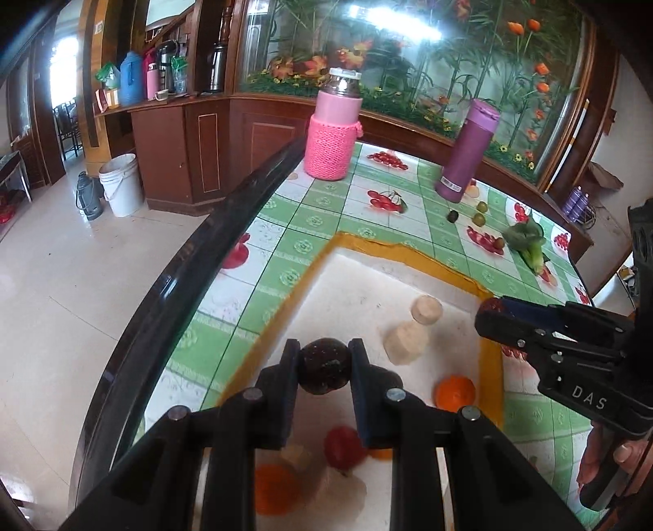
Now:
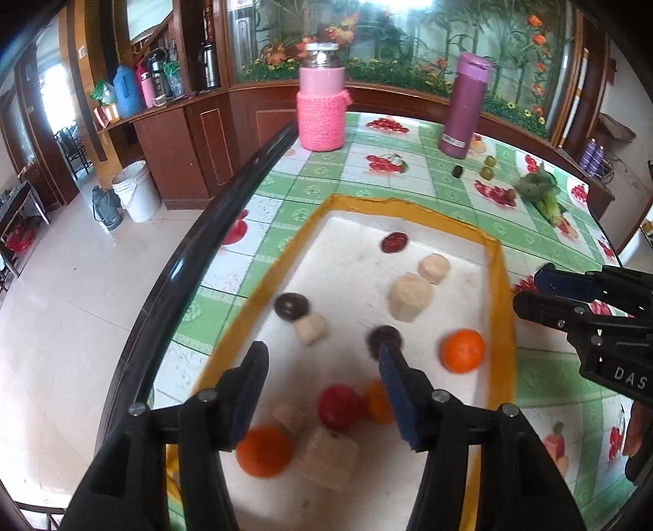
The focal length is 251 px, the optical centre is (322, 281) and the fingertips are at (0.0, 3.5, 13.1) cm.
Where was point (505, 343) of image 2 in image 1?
[492, 388]
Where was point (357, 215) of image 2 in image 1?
[362, 255]
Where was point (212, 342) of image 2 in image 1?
[209, 373]
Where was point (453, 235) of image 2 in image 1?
[448, 284]
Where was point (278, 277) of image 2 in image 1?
[285, 313]
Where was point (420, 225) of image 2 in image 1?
[420, 271]
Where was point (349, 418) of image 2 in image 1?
[355, 457]
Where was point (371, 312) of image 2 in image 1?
[371, 354]
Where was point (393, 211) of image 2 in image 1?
[396, 256]
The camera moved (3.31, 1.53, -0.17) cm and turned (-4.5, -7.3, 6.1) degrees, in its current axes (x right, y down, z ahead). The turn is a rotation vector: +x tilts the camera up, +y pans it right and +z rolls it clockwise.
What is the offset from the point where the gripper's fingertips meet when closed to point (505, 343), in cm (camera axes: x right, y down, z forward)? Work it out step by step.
In image 1: (492, 388)
Lens distortion: too large to triangulate
Estimated depth ≈ 14.9 cm
Right of the camera ≈ 13.9 cm
Down from the camera ≈ 4.7 cm
From the fingertips = (right, down, depth) - fingertips = (13.9, 4.7, 14.9) - (0.0, 3.5, 13.1) = (13.9, 1.2, 1.8) cm
If I closed now, would that point be between the fingertips? no
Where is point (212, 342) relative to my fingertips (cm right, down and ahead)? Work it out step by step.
In image 1: (209, 373)
Lens distortion: noticeable, but triangulation still works here
With the camera's turn undone = (209, 373) rotated by (4.5, 7.3, -6.1) degrees = (256, 357)
Parallax in x = 256 - 212 = 44 px
Pixels from centre = 256 - 322 = -66 px
Depth = (focal length × move right - pixels from centre × move ahead) / parallax = (251 × 3.31 - (-66) × (-0.17)) / 44 = (830.81 - 11.22) / 44 = 819.59 / 44 = 18.6 cm
Right of the camera ≈ -9.0 cm
Down from the camera ≈ 4.9 cm
From the fingertips = (right, down, depth) - fingertips = (-9.0, 4.9, 18.6) - (0.0, 3.5, 13.1) = (-9.0, 1.4, 5.5) cm
If I closed now, would that point be between the fingertips? no
